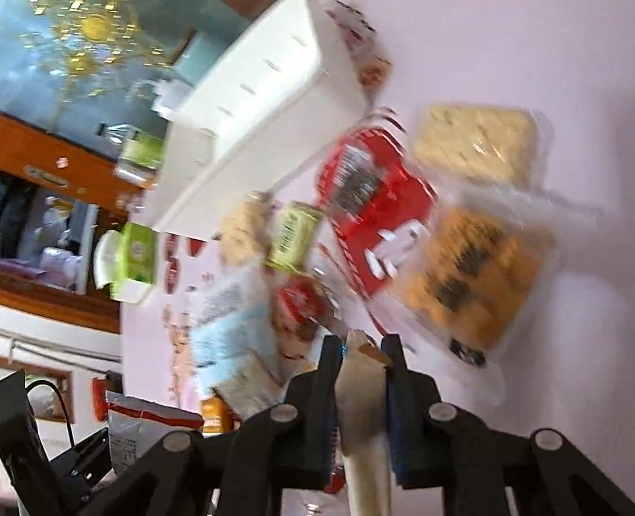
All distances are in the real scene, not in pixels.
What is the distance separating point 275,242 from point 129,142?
21.35 inches

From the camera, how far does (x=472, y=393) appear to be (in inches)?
7.83

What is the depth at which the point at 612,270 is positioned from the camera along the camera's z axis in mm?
154

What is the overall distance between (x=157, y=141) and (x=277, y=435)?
81.2 cm

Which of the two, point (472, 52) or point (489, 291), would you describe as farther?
point (472, 52)

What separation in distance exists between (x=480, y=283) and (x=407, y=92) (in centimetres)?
21.8

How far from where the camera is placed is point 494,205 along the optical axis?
8.62 inches

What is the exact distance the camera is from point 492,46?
24.8cm

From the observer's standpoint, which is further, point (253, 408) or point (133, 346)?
point (133, 346)

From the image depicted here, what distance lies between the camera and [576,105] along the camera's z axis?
186 mm

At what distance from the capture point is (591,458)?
132mm

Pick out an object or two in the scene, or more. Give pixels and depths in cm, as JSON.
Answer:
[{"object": "green packet", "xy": [295, 235], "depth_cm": 33.1}, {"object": "beige snack packet", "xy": [367, 460], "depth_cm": 8.9}, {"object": "red pack", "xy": [376, 209], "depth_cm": 28.7}]

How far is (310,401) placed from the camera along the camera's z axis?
8.5 cm

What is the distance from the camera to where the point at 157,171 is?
2.511 feet

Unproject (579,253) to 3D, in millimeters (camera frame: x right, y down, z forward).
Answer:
(161, -2, 171)

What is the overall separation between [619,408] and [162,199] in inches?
21.50

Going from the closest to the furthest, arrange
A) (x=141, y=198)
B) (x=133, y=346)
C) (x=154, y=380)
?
1. (x=154, y=380)
2. (x=133, y=346)
3. (x=141, y=198)

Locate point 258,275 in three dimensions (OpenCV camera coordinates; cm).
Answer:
(-6.0, 1.8, 35.1)
